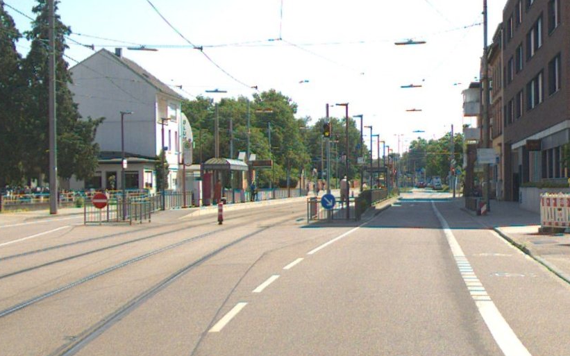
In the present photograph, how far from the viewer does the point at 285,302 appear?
15164mm

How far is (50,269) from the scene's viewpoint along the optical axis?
865 inches

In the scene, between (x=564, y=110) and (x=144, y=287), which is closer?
(x=144, y=287)

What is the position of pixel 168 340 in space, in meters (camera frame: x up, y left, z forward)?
(-1.57, 1.17, 11.58)

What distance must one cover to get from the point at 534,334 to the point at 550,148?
4726cm

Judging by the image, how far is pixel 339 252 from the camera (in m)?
25.9

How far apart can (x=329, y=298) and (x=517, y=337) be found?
4.56 m

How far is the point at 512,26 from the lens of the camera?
78063mm

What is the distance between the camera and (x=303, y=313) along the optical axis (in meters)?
13.9

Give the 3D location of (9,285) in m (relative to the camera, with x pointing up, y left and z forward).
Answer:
(-1.64, 4.36, 18.58)

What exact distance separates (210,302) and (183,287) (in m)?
2.36

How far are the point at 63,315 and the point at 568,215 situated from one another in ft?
70.3

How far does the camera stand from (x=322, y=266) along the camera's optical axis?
71.1ft

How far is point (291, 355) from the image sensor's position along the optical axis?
10430mm

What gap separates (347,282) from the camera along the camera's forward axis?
58.8 ft

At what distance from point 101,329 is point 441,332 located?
3.83 m

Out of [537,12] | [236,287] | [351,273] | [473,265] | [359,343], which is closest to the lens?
[359,343]

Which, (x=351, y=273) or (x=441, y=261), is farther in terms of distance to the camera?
(x=441, y=261)

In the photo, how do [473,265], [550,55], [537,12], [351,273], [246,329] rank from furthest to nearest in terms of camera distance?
[537,12]
[550,55]
[473,265]
[351,273]
[246,329]

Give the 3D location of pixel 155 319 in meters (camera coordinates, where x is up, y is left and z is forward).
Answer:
(-1.58, 1.50, 13.41)

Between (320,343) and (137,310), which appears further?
(137,310)

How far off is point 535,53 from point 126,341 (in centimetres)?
5331

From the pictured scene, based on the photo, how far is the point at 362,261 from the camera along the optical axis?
22.7 meters
